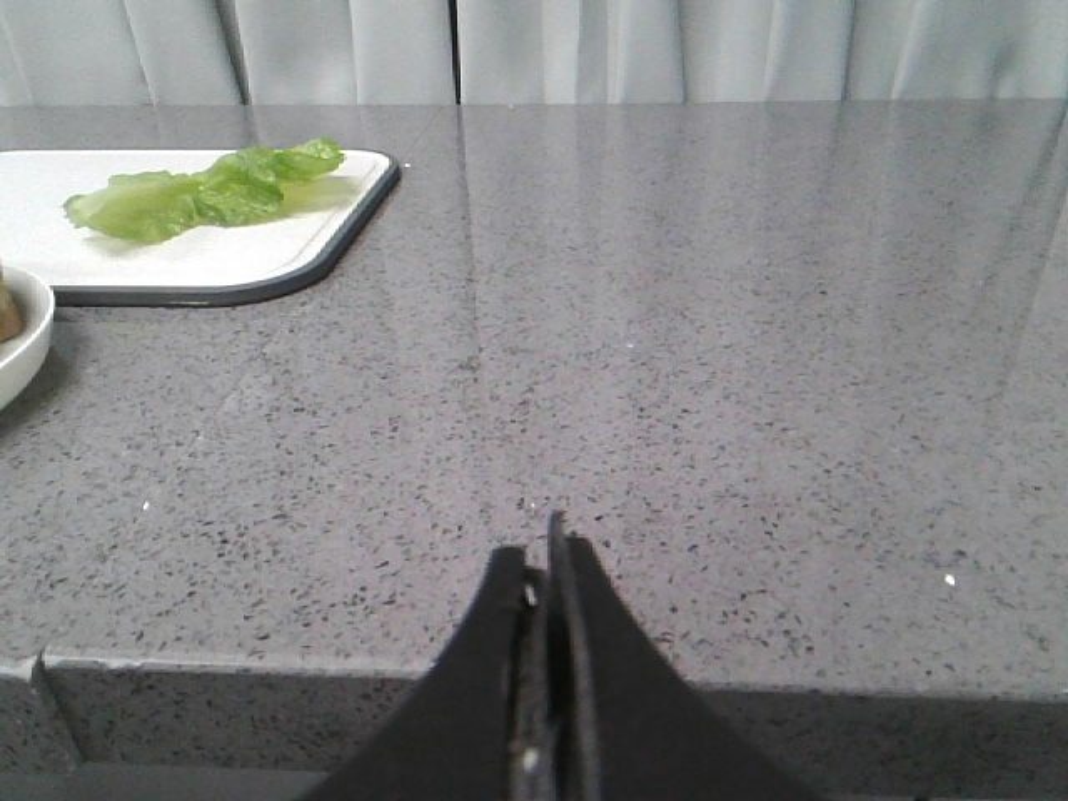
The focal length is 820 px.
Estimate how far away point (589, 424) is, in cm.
28.0
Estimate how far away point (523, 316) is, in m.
0.355
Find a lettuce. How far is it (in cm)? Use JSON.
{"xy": [209, 187], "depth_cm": 45.2}
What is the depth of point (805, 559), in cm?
22.0
